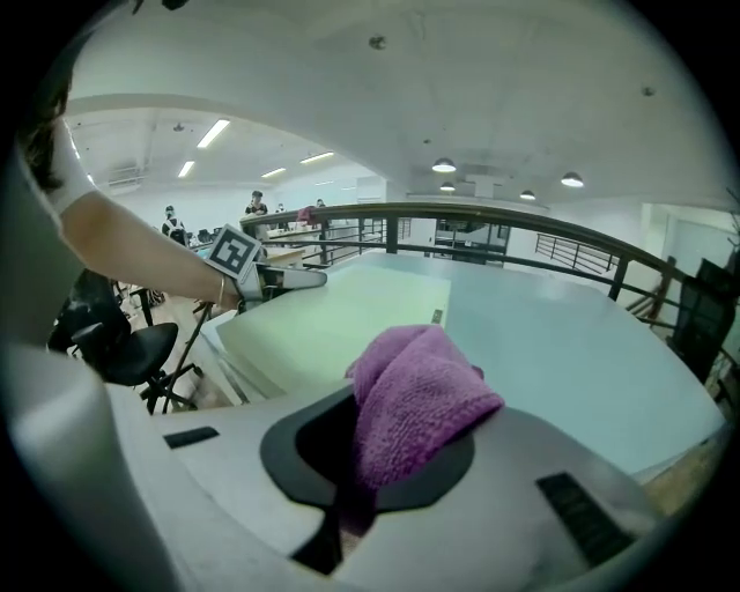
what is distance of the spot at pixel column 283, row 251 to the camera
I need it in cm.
106.8

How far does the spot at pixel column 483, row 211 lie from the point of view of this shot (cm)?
68.9

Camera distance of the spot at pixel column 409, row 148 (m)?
3.635

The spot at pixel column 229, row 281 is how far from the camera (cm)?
21.7

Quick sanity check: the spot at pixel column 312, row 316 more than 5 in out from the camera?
Yes

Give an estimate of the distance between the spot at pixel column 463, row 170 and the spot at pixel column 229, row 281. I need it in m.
6.305

